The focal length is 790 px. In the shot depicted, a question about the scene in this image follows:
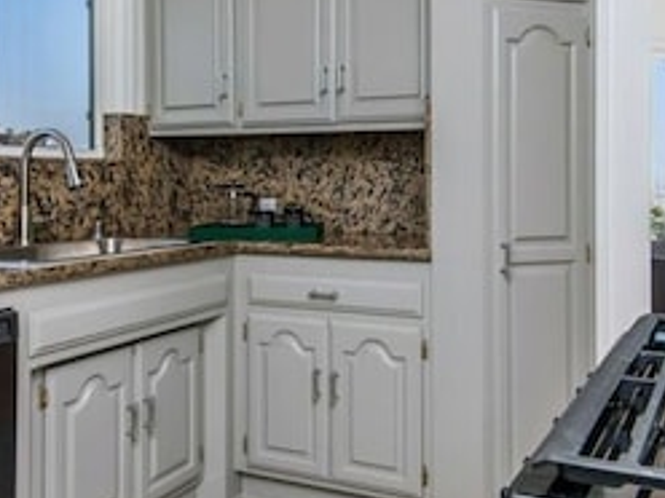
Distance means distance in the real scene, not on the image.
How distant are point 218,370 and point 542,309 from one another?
3.72ft

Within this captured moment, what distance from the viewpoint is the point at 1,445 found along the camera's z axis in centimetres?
195

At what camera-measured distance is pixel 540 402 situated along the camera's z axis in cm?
262

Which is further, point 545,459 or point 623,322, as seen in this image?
point 623,322

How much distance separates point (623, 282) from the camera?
8.95ft

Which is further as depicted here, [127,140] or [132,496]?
[127,140]

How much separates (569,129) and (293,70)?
104cm

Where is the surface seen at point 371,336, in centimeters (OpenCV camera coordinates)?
(13, 28, 270)

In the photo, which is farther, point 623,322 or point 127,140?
point 127,140

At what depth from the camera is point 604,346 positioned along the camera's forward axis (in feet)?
8.93

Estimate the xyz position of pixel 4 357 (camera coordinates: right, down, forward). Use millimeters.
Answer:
(-787, 254, 1938)

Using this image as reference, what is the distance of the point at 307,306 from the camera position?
9.15 feet

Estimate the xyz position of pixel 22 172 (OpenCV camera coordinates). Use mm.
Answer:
(-1046, -265, 2671)

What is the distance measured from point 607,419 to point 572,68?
6.59 ft

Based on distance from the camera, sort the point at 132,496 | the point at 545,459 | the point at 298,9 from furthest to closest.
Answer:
the point at 298,9
the point at 132,496
the point at 545,459

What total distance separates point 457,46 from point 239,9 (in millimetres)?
977

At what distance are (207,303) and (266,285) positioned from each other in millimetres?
225

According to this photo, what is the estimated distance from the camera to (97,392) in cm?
232

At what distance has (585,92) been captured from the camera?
8.53 feet

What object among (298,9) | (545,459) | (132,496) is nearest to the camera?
(545,459)

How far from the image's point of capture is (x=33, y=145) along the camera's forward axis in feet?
8.97

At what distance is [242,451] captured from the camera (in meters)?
2.92

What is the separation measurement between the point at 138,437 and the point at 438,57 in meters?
1.52
